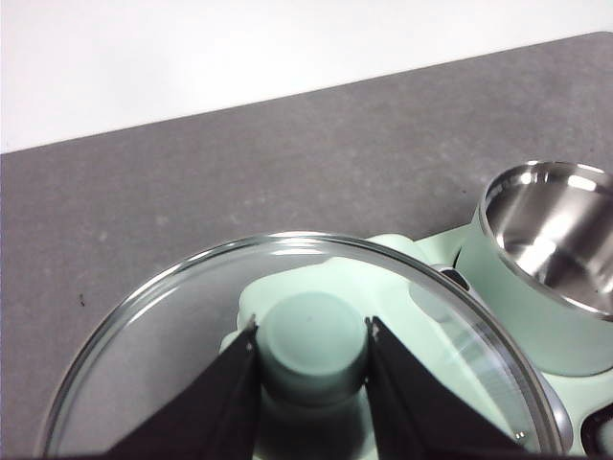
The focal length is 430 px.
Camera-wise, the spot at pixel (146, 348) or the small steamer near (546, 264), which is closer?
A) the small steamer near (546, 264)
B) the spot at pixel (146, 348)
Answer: B) the spot at pixel (146, 348)
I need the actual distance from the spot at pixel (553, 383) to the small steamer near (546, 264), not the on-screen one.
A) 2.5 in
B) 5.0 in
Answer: B) 5.0 in
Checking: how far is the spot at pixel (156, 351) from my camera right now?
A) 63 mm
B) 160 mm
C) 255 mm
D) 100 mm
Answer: B) 160 mm
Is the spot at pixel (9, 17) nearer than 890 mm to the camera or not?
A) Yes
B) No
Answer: A) Yes
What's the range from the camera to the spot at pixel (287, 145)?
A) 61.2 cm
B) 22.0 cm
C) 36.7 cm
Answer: A) 61.2 cm
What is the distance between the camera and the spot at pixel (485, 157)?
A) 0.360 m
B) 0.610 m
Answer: B) 0.610 m
